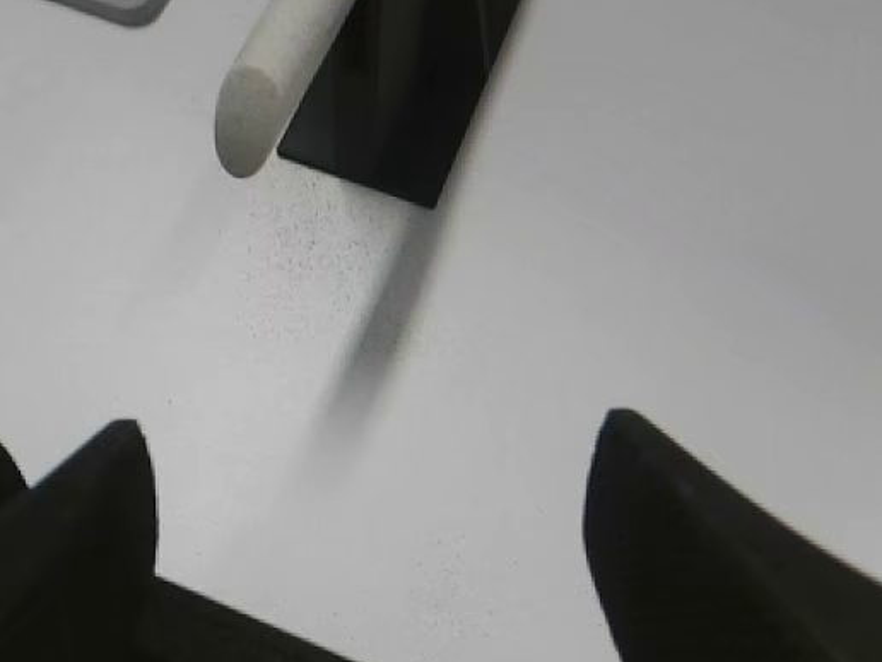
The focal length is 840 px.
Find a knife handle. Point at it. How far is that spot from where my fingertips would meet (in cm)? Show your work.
Where the fingertips would meet: at (378, 483), depth ~ 12.1 cm
Knife handle: at (289, 45), depth ~ 22.8 cm
Forward = object depth - fingertip depth = 22.8 - 12.1 = 10.7 cm
Right of the fingertips ~ -2.5 cm
Down from the fingertips ~ -9.6 cm
Total distance = sqrt(forward**2 + right**2 + down**2) = sqrt(10.7**2 + (-2.5)**2 + (-9.6)**2) = 14.6 cm
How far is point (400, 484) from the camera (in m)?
0.334
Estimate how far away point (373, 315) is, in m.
0.364
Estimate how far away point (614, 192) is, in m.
0.395
